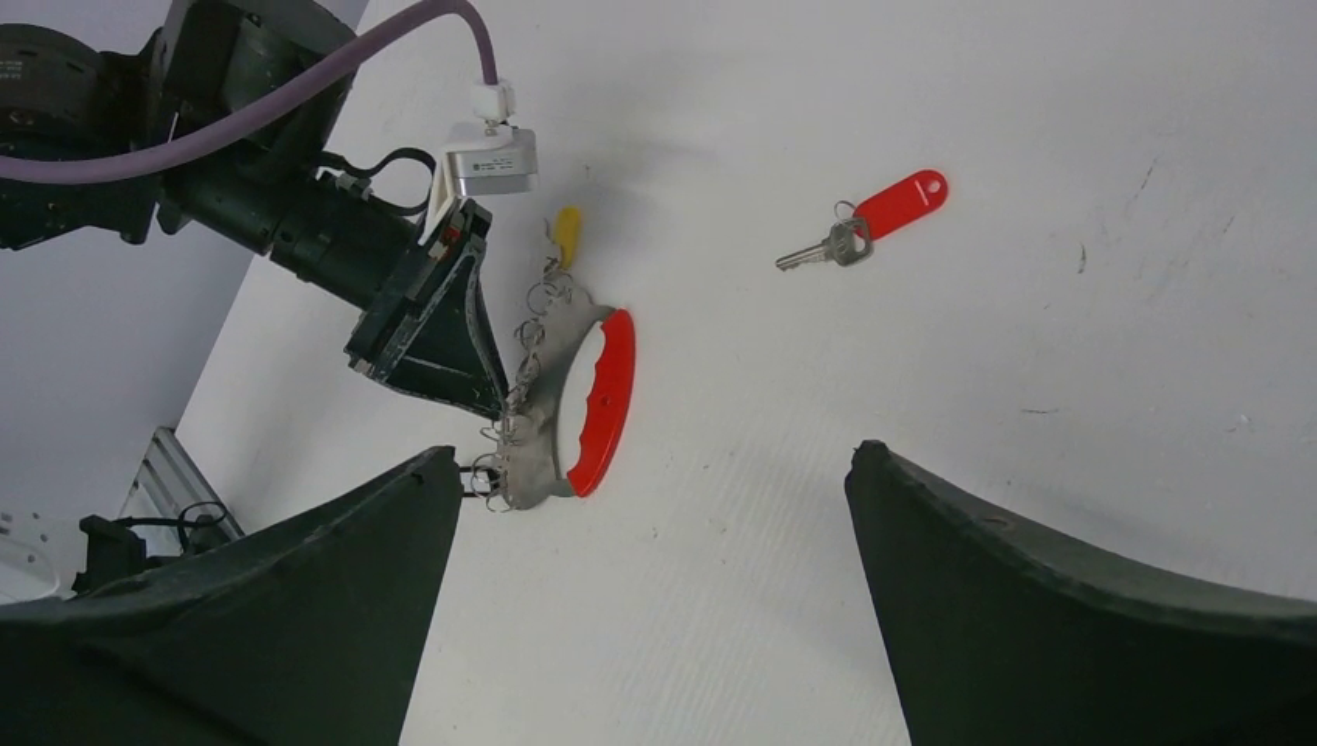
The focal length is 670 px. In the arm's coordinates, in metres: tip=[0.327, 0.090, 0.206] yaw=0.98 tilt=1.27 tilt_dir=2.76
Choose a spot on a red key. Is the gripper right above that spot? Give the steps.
Red key: pixel (912, 198)
Where the gripper would land: (900, 533)
Gap right in the image ≈ 0.027 m
Gap up in the image ≈ 0.163 m
Image right, in the arm's axes = (cos(yaw), sin(yaw)) = (cos(0.98), sin(0.98)) = (0.557, 0.830)
Image up, in the arm's axes = (-sin(yaw), cos(yaw)) = (-0.830, 0.557)
Move = gap right * image right + gap up * image up = 0.027 * (0.557, 0.830) + 0.163 * (-0.830, 0.557) = (-0.120, 0.113) m
Target = tip + move = (0.327, 0.090) + (-0.120, 0.113) = (0.207, 0.203) m
Distance to move = sqrt((-0.120)^2 + 0.113^2) = 0.165 m
Lined up (within 0.02 m)? 0.165 >= 0.02, so no
